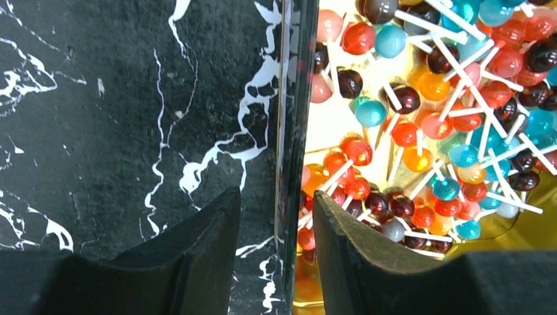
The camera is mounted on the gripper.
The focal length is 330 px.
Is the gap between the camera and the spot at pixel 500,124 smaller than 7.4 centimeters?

no

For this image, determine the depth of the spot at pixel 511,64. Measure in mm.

150

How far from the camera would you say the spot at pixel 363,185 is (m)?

0.180

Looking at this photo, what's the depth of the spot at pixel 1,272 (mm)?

32

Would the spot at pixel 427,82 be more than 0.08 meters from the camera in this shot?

yes

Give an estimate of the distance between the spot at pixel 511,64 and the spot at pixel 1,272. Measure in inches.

7.4

